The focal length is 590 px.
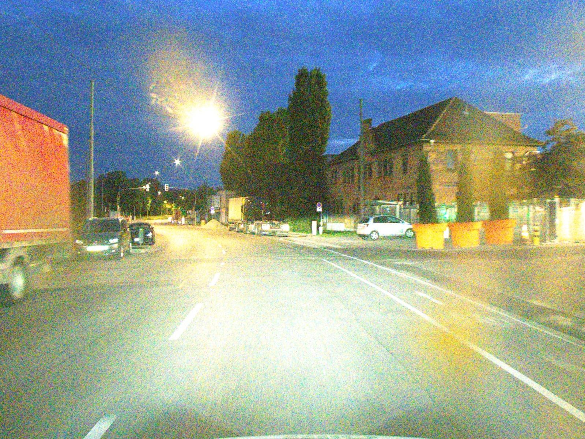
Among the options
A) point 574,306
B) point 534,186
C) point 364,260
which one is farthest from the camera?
point 534,186

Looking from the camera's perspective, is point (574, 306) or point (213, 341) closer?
point (213, 341)

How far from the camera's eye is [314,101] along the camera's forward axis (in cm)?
6583

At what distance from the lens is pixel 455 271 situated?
16787 mm

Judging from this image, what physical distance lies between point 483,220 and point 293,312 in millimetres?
23553

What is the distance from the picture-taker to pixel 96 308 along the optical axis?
10.5m

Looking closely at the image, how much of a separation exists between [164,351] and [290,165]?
6083 centimetres

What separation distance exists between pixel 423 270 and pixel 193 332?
10.8 m

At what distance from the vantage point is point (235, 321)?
8815mm

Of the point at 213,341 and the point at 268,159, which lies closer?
the point at 213,341

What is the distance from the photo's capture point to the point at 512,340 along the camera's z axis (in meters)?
7.69

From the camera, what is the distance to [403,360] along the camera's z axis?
6.43m

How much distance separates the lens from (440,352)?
6779 mm

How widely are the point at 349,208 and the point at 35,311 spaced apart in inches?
1946

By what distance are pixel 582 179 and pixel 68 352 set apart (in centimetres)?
4246

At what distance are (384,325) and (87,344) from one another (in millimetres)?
4087

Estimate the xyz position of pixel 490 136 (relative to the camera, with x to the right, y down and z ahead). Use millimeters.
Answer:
(15476, -6202, 45935)

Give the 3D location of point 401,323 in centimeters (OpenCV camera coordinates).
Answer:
(160, 146, 867)

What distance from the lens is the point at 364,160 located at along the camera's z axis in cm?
5460

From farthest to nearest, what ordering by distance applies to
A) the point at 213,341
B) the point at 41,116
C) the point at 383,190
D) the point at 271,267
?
the point at 383,190
the point at 271,267
the point at 41,116
the point at 213,341

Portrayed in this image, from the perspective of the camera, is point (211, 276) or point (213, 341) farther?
point (211, 276)

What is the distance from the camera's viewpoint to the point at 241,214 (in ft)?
207

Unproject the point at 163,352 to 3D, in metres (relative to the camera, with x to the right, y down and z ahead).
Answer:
(-1.47, 1.44, 6.77)
